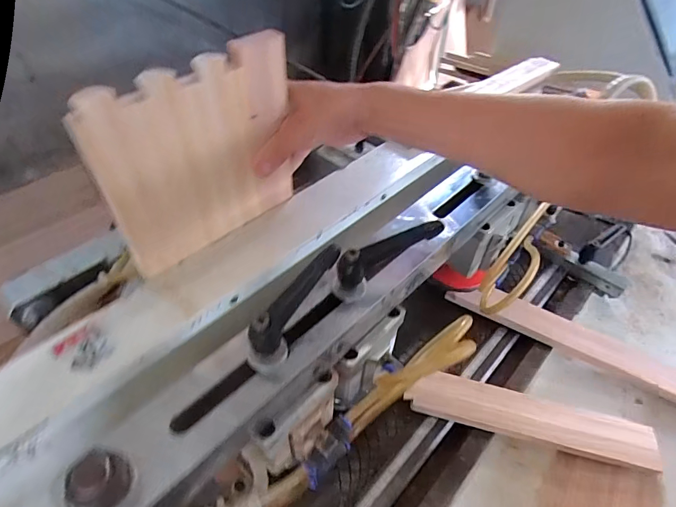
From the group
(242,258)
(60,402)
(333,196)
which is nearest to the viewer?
(60,402)

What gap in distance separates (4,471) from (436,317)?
44.9 cm

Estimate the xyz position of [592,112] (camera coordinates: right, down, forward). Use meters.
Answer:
(0.184, -0.102, 0.298)

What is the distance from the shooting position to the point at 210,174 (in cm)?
33.1

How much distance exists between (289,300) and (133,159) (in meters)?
0.142

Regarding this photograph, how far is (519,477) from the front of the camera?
17.31 inches

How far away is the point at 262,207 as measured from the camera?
399 millimetres

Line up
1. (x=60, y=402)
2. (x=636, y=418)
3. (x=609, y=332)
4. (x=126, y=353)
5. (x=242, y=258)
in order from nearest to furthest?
(x=60, y=402)
(x=126, y=353)
(x=242, y=258)
(x=636, y=418)
(x=609, y=332)

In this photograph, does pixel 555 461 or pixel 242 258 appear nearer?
pixel 242 258

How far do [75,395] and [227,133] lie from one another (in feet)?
0.699

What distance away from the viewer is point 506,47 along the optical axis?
1062 mm

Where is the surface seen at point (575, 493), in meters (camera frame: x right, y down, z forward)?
(0.246, 0.248, 0.426)

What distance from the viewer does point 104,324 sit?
31.0cm

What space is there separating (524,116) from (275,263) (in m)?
0.231

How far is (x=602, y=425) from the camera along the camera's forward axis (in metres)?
0.450

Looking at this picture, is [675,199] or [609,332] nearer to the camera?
[675,199]

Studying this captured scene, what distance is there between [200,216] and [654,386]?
1.831 ft

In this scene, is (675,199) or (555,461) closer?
(675,199)

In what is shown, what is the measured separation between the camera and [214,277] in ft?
1.129

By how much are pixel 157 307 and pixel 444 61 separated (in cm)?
96.2

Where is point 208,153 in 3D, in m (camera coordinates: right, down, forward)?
(-0.100, -0.078, 0.318)

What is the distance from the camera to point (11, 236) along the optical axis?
1270 millimetres

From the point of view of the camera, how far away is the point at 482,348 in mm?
523
